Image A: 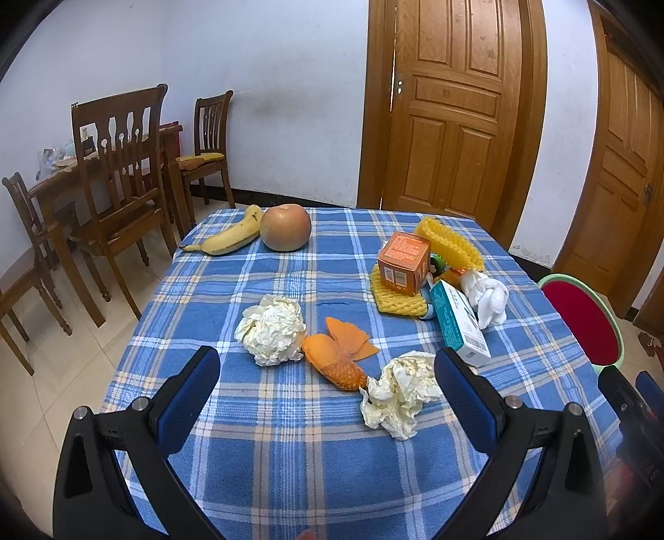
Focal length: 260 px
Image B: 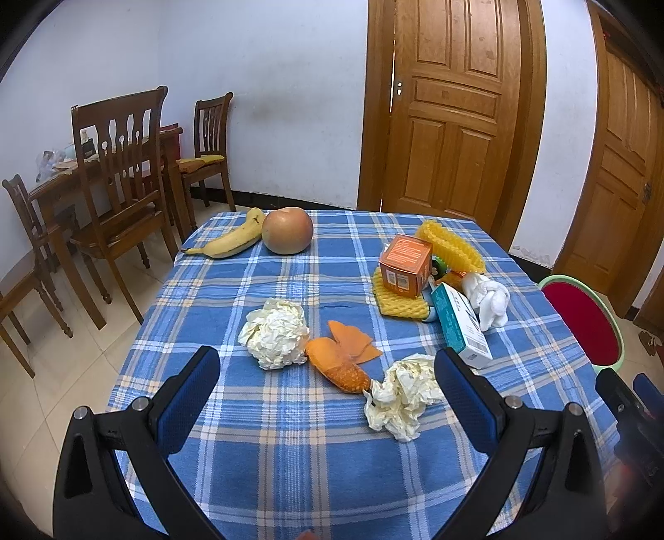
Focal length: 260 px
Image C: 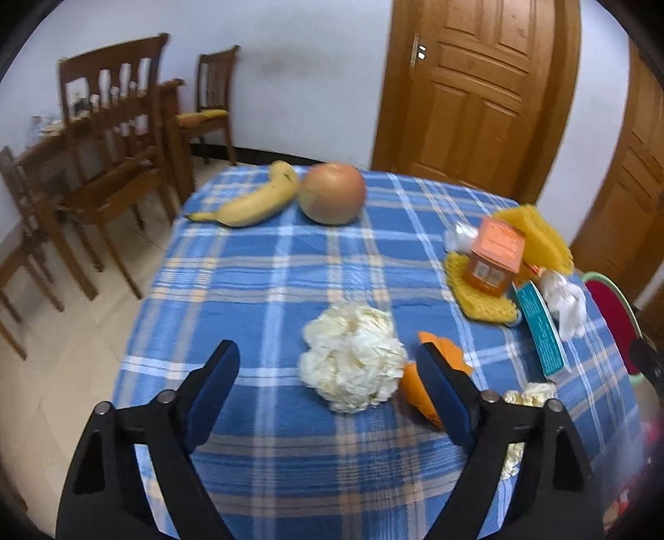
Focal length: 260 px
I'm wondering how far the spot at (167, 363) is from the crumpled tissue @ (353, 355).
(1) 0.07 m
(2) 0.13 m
2
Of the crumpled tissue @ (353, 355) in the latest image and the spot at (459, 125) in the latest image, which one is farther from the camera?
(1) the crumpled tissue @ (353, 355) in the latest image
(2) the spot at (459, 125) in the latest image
2
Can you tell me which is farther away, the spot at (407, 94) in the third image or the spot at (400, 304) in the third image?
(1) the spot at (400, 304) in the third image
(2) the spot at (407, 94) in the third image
2
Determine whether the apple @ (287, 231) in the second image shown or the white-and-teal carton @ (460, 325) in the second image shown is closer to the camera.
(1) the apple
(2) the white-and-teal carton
2
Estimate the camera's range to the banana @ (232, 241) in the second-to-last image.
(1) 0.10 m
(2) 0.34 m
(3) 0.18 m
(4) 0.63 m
2
